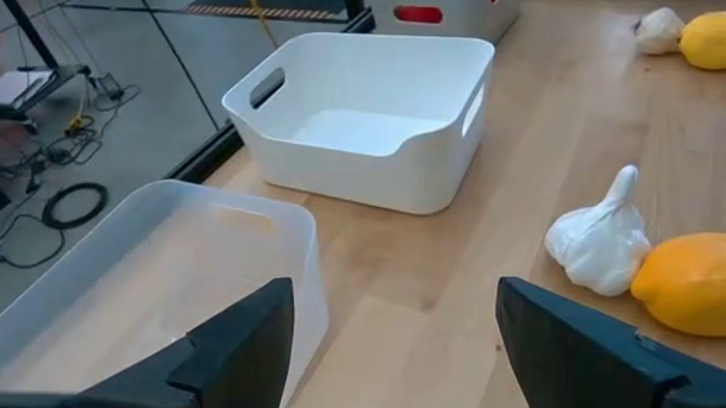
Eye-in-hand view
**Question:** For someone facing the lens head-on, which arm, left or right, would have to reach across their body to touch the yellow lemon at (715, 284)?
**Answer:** Right

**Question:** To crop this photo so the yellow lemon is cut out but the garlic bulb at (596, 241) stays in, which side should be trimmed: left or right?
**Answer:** Right

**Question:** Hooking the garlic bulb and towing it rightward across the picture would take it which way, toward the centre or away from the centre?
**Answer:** Away from the centre

